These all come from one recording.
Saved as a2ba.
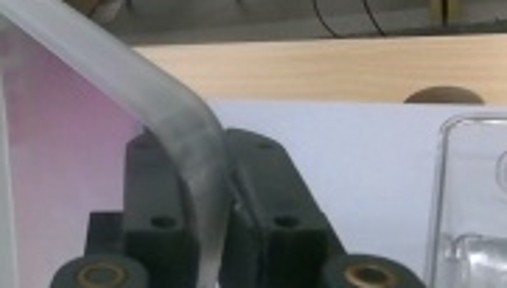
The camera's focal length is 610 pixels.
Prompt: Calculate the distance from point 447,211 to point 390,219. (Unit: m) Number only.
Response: 0.037

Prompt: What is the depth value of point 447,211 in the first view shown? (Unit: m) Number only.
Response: 0.295

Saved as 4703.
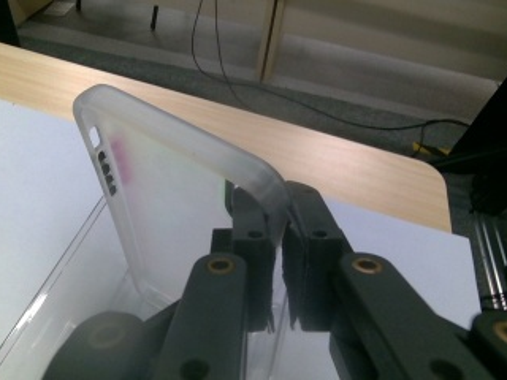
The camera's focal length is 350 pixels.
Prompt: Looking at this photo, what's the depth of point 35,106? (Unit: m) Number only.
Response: 0.332

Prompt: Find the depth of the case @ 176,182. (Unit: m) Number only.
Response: 0.100

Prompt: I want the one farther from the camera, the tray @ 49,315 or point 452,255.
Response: point 452,255

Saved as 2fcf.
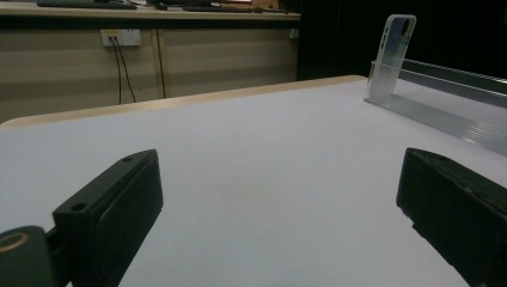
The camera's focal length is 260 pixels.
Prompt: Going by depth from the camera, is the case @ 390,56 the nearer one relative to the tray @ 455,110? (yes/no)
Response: no

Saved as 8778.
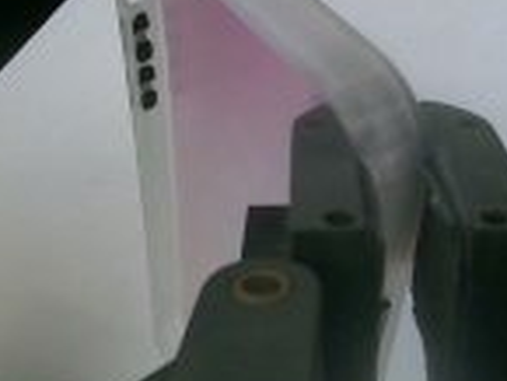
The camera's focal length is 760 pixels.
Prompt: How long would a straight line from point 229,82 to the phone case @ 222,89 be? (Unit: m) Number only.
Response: 0.004

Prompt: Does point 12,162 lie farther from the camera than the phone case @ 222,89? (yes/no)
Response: yes

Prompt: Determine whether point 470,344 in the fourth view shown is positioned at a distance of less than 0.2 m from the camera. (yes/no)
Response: yes

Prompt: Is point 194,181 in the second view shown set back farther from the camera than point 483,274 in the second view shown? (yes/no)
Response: no

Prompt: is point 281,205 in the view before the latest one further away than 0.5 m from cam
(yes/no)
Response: no

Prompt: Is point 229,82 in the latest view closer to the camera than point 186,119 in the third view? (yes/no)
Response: yes

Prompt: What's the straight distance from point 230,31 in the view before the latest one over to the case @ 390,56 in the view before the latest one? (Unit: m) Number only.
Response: 1.289

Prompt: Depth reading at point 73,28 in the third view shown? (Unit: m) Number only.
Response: 0.838

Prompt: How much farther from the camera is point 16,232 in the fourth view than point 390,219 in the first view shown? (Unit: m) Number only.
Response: 0.092

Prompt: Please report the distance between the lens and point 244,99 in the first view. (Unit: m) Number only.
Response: 0.427

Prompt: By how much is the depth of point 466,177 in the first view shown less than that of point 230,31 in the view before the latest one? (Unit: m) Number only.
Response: 1.291

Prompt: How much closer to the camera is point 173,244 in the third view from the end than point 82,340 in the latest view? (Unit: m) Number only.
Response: 0.184

